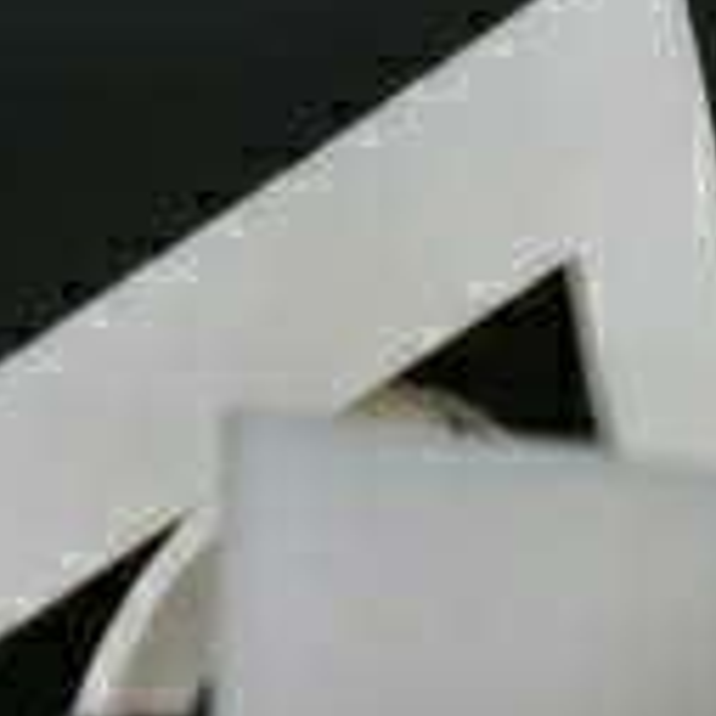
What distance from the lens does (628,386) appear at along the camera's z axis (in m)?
0.123

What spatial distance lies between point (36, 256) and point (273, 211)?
0.182 ft

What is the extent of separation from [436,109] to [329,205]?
17mm

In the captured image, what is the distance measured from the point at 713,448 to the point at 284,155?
0.076 meters

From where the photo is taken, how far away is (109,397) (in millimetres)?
131

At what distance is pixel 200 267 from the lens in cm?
12.8

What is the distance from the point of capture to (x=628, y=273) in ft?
0.401

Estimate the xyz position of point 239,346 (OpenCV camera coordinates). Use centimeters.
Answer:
(-1.7, -0.1, 12.9)

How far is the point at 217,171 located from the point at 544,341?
2.33 inches

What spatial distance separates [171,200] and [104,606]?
4.3 centimetres

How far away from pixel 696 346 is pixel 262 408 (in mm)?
62

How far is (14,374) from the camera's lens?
0.433 feet

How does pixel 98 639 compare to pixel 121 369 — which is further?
pixel 98 639

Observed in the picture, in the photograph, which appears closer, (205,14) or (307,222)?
(307,222)

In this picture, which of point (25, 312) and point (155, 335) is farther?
point (25, 312)

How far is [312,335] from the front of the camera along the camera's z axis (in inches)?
5.02

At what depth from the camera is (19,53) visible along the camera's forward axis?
0.520 feet

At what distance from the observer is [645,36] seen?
12.0cm

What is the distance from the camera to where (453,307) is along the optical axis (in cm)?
12.5

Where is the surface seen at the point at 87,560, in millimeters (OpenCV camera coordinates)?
(-39, 16, 133)

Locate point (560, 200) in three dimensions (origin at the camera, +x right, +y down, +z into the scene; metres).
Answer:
(0.028, -0.012, 0.123)
